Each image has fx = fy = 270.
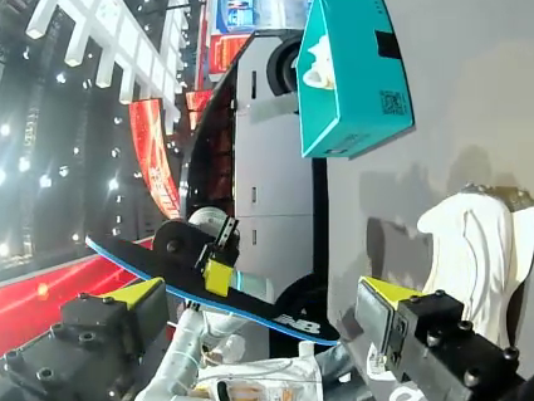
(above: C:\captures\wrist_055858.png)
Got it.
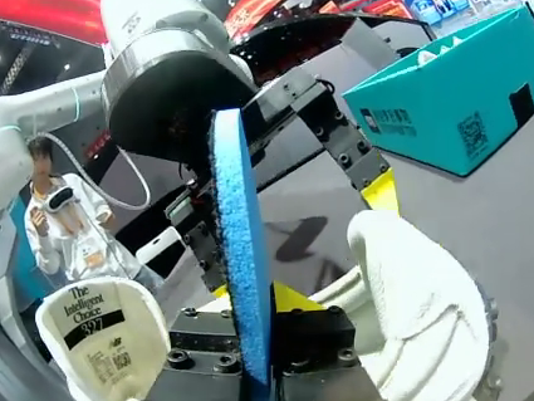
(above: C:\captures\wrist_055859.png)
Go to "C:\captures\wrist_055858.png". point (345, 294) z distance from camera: 82 centimeters
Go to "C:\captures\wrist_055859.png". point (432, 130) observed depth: 27 centimeters
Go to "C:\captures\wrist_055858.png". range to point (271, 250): 272 centimeters
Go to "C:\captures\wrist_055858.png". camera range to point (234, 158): 272 centimeters
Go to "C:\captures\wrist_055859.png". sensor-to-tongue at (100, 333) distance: 9 centimeters
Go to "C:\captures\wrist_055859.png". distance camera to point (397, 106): 33 centimeters
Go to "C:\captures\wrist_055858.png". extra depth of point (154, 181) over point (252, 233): 317 centimeters
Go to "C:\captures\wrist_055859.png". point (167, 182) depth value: 257 centimeters
